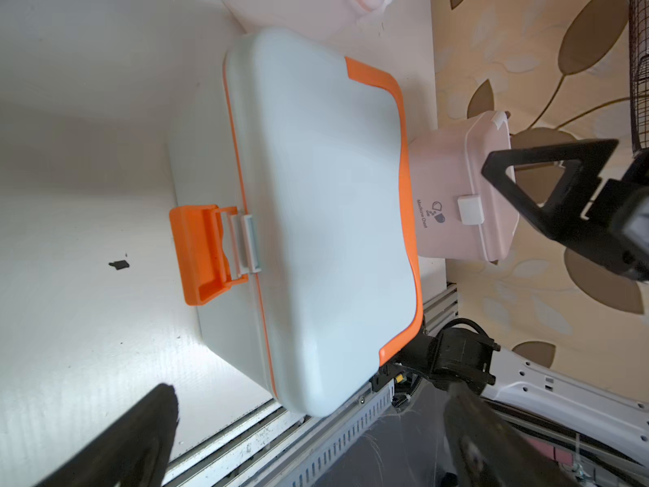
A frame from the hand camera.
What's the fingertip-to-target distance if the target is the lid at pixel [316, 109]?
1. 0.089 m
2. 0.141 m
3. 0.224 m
2
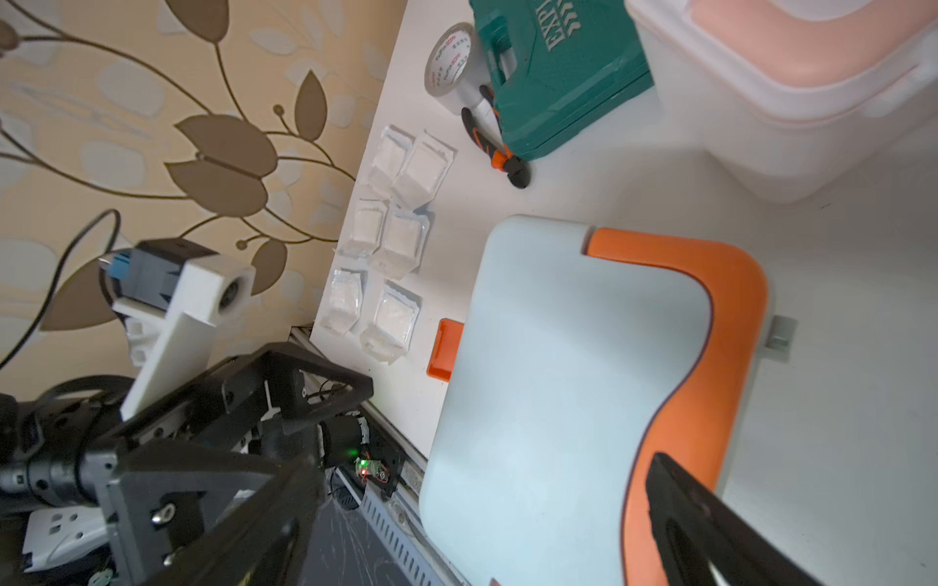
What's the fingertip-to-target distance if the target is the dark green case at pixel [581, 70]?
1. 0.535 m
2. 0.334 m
2
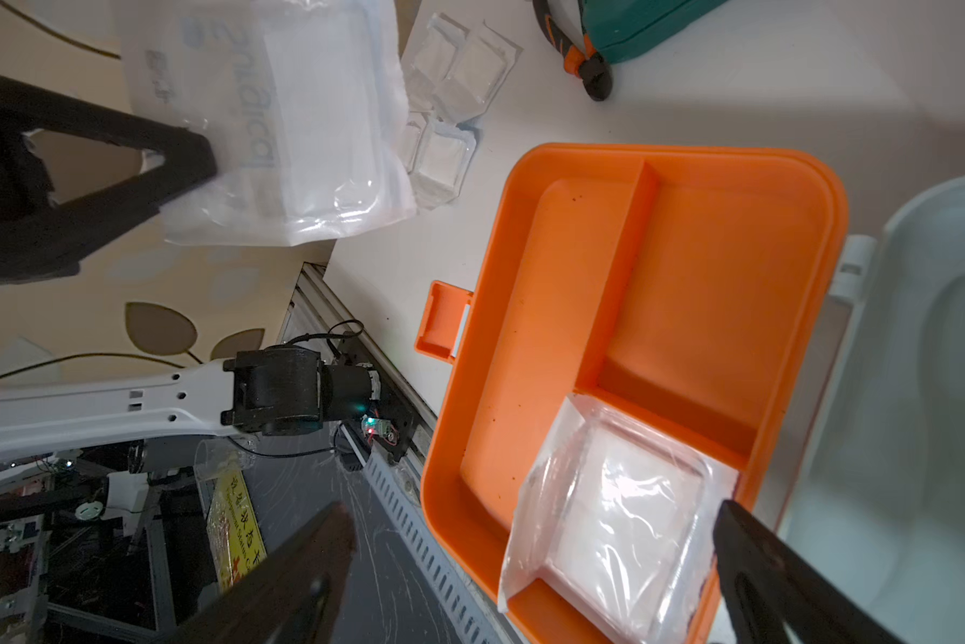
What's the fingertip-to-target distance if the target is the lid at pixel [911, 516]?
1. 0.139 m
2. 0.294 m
1
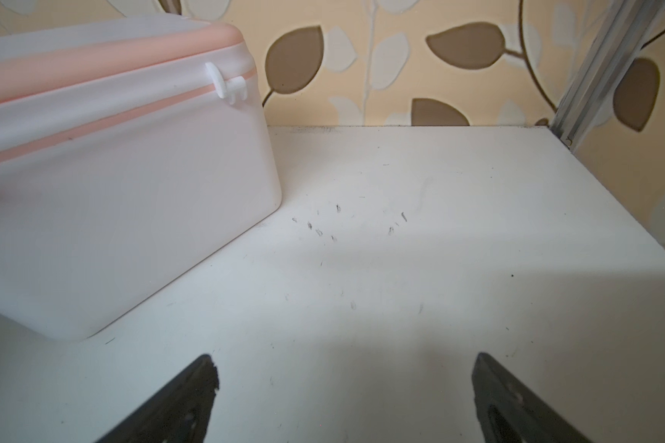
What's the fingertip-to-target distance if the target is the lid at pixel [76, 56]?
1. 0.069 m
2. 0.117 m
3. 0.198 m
3
